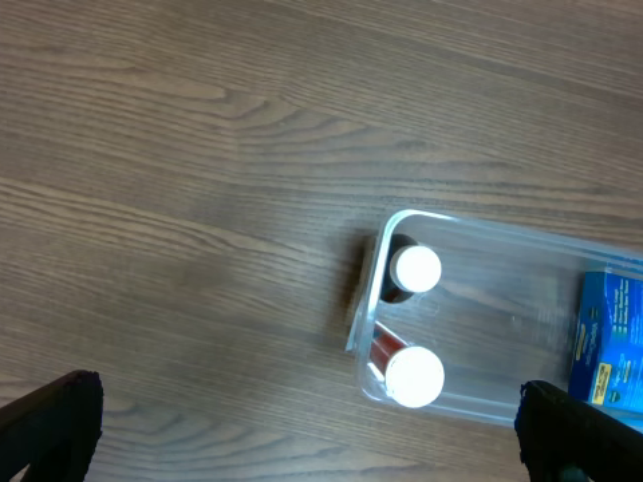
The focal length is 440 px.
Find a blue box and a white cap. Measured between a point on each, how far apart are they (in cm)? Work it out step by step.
Blue box: pixel (626, 355), depth ≈ 36.1 cm
White cap: pixel (415, 367), depth ≈ 24.5 cm
Offset across the image ≈ 20.7 cm
Depth offset = 36.1 - 24.5 = 11.6 cm
Distance = √(offset across the image² + depth offset²) = √(20.7² + 11.6²) = 23.7 cm
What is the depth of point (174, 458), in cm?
36.7
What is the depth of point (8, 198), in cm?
36.8
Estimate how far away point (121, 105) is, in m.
0.380
